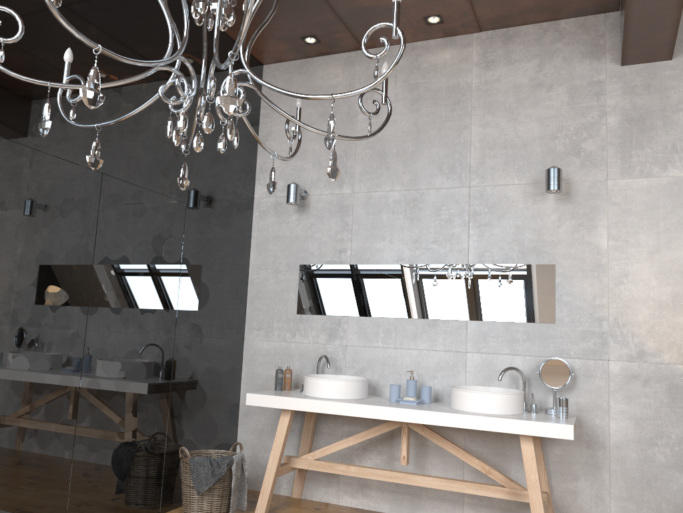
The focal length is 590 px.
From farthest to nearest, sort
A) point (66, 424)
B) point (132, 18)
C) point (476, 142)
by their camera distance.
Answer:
1. point (476, 142)
2. point (132, 18)
3. point (66, 424)

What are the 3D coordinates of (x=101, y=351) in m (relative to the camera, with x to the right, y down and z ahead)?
(-1.33, 0.53, 3.28)

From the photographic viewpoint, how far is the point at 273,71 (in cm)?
487

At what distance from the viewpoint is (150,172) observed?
144 inches

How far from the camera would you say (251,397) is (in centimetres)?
388

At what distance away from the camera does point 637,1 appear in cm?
324

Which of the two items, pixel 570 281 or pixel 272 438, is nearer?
pixel 570 281

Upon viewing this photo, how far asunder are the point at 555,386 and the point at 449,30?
8.31 feet

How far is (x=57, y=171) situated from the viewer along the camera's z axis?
3023 mm

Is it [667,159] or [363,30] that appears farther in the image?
[363,30]

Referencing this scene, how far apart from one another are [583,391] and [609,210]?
1138mm

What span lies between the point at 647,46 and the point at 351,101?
6.62ft

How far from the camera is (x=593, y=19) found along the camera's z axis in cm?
393

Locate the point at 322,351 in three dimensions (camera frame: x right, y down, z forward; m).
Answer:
(-0.14, 0.70, 4.35)

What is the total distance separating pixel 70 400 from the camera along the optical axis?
309 centimetres

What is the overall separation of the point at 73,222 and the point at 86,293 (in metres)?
0.39

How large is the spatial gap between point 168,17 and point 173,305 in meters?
2.13

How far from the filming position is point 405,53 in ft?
14.5

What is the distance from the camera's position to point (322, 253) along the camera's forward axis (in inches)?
176

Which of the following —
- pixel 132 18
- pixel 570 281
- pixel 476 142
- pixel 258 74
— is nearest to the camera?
pixel 132 18

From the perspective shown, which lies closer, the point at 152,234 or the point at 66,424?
the point at 66,424

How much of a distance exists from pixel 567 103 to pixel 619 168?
0.56 metres

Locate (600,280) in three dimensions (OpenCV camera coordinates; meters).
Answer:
(1.61, 0.15, 3.68)
